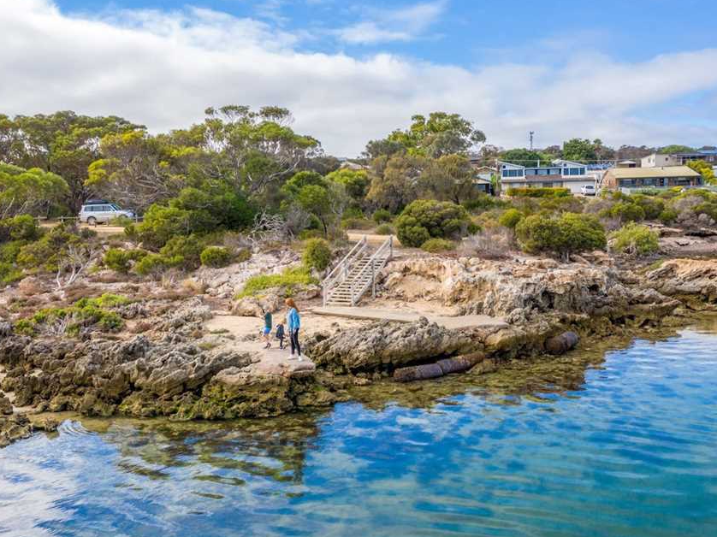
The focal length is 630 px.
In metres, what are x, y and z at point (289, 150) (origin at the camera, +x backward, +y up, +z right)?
(-39.21, 7.39, -4.29)

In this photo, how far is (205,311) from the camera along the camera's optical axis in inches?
865

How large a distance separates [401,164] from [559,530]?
140ft

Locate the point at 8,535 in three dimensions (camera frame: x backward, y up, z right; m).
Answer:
(-9.25, -3.93, -5.15)

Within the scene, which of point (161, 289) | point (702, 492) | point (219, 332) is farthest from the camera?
point (161, 289)

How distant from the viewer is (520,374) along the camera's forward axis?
1681cm

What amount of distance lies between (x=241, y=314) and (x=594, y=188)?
6373cm

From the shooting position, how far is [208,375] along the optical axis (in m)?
14.8

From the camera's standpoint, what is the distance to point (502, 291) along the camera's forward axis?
21.2 m

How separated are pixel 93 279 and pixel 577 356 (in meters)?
22.4

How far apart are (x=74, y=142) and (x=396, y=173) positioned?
27168mm

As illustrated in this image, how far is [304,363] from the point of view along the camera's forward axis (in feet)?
49.0

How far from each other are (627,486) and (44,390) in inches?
509

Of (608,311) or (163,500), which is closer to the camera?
(163,500)

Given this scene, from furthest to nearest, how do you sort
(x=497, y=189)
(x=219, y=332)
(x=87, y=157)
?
(x=497, y=189) > (x=87, y=157) > (x=219, y=332)

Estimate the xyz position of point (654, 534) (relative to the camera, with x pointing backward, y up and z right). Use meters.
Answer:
(-8.64, -3.67, 4.10)

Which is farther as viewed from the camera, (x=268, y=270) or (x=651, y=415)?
(x=268, y=270)

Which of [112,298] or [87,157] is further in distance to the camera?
[87,157]

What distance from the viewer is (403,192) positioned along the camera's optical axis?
162 feet

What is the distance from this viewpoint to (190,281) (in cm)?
2862

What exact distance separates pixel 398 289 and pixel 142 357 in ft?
37.6

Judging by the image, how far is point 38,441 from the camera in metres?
12.6

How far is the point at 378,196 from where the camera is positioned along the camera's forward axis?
49703 millimetres
